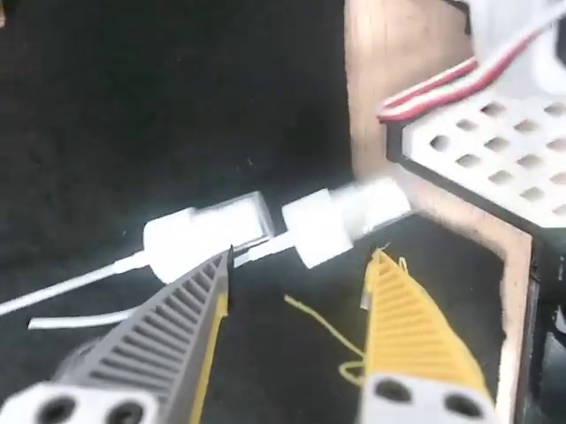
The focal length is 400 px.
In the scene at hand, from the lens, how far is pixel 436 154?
13.0 centimetres

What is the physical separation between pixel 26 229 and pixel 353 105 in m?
0.145

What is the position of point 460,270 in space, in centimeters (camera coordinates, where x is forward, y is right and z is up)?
(15.1, 7.0, -2.3)

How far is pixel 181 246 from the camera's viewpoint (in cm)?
15.5

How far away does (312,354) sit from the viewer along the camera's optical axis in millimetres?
165

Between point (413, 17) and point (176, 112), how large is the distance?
3.61 inches

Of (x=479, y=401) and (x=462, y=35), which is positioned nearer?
(x=479, y=401)

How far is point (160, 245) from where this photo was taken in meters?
0.156

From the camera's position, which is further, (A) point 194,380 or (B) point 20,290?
(B) point 20,290

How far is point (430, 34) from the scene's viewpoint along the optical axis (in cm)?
13.8

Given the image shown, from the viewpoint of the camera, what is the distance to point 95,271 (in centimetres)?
17.3

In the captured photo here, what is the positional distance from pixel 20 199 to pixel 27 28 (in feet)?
0.225

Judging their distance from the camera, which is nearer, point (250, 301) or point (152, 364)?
point (152, 364)

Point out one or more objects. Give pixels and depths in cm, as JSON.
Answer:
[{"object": "brown board", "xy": [375, 62], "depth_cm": 14.4}, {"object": "white perforated plate", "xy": [478, 150], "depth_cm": 12.6}]

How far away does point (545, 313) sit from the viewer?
14.6 cm

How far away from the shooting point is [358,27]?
14.3 cm

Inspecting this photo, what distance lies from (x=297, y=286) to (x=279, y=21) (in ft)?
0.329

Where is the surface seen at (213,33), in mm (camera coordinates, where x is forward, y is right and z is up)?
(149, -22, 65)
